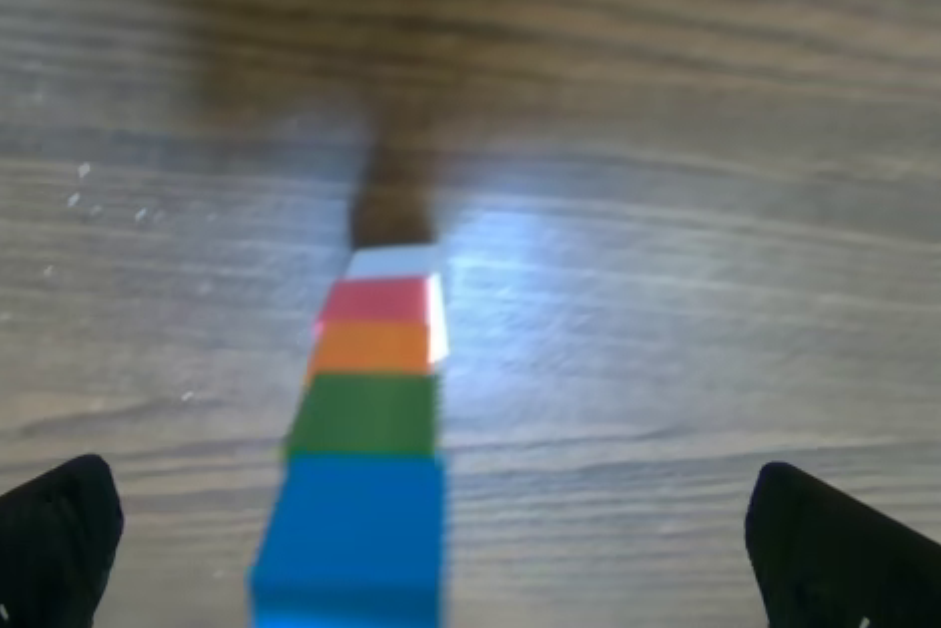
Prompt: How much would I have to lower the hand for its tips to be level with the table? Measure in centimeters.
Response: 11

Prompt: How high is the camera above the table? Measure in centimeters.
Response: 19

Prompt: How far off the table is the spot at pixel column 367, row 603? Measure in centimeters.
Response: 12

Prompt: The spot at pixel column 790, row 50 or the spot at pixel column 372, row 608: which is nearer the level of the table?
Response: spot at pixel column 790, row 50

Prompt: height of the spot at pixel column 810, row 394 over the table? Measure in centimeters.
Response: 0

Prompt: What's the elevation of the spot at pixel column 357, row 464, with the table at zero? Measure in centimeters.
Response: 10

